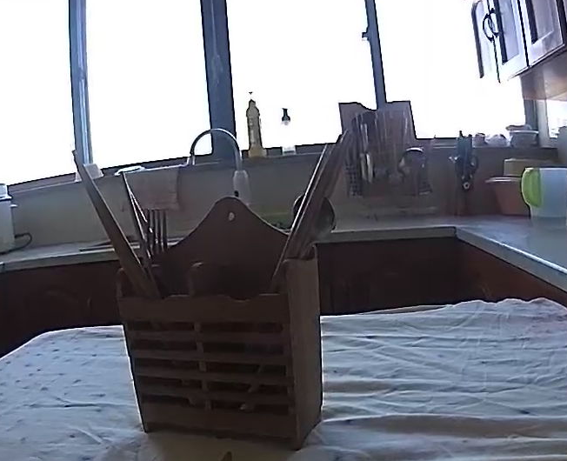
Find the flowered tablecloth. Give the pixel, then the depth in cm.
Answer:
(477, 415), 39.6 cm

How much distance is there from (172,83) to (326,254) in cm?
123.3

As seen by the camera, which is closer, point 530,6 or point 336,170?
point 336,170

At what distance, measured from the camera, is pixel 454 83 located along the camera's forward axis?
2.159m

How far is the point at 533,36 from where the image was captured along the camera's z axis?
1.367 m

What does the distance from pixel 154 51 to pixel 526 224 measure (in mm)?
1732

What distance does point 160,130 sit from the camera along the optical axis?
2.323 meters

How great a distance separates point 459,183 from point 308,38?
3.010 ft

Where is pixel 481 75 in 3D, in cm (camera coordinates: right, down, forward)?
(76.7, -62.8, 194.8)

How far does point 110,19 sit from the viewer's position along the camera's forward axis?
7.575 ft

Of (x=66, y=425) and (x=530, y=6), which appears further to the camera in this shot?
(x=530, y=6)

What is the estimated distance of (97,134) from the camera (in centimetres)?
235.5

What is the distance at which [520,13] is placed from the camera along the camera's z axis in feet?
4.667

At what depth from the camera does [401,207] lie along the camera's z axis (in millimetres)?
1874

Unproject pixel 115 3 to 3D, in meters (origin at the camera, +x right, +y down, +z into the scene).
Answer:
(-0.776, -1.104, 2.300)

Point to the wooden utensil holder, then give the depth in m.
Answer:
[223,350], 0.388 m

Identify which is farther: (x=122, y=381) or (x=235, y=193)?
(x=235, y=193)

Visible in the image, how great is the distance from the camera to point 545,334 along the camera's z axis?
0.583 metres

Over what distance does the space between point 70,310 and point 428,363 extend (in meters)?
1.370
